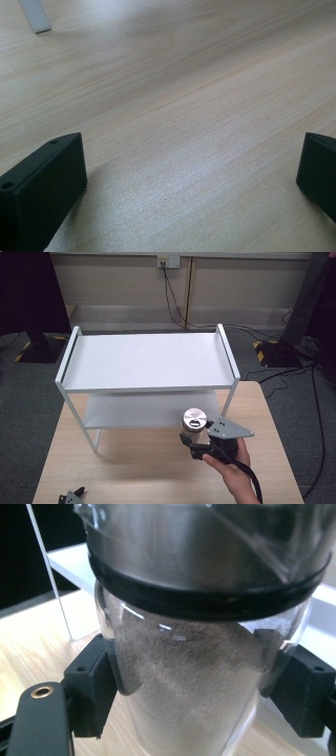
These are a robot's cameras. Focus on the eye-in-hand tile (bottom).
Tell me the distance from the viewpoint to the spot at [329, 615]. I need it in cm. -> Its depth is about 23.8 cm.
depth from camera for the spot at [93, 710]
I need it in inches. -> It's about 2.8 in away.
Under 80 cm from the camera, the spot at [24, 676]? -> yes
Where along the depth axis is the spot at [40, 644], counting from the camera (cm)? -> Around 41.2 cm.
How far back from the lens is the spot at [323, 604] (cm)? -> Close to 24.0 cm.
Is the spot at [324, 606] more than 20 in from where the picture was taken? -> no
